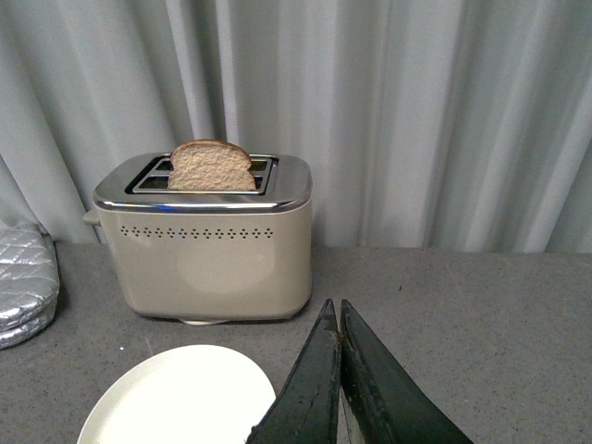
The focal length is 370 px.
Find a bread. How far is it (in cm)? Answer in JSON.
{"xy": [211, 166], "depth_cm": 42.4}
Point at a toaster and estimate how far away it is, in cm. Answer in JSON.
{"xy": [205, 242], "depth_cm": 40.9}
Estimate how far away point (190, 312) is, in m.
0.468
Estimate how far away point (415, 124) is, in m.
0.544
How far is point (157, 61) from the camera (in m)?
0.526
